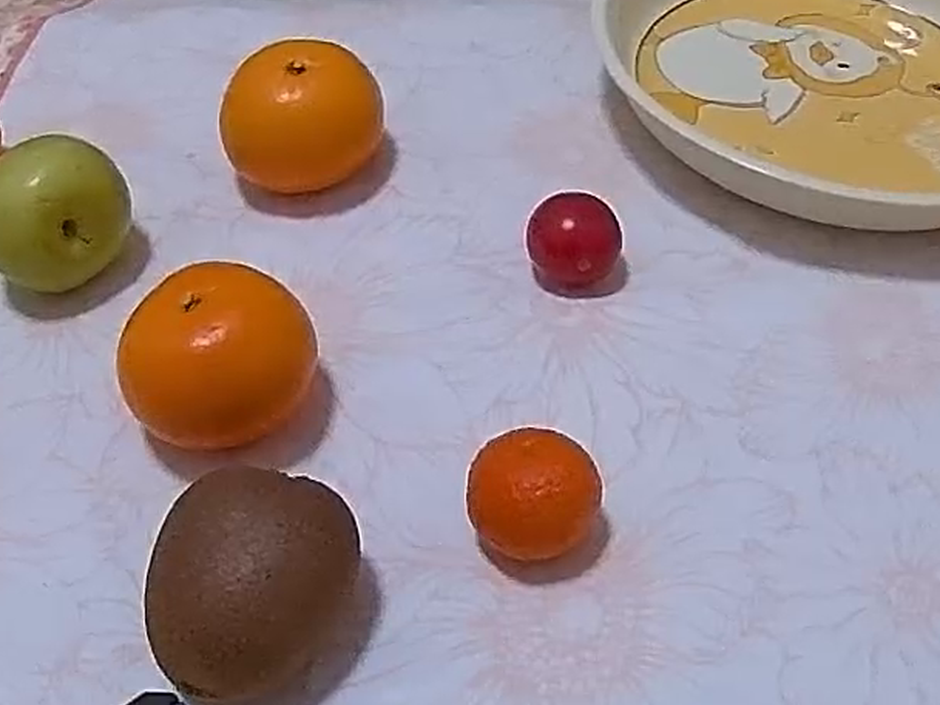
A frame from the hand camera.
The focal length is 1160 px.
What is the distance between the camera and the kiwi, in centimetres?
Roughly 26.9 cm from the viewpoint.
Identify the one closer to the camera: the mandarin at (218, 349) or the bowl.
The nearer one is the mandarin.
I need the width of the kiwi. Answer in centimetres.
It measures about 5.1 cm.
Jaw opening for the mandarin at (218, 349), in centimetres?
It's about 5.6 cm across.
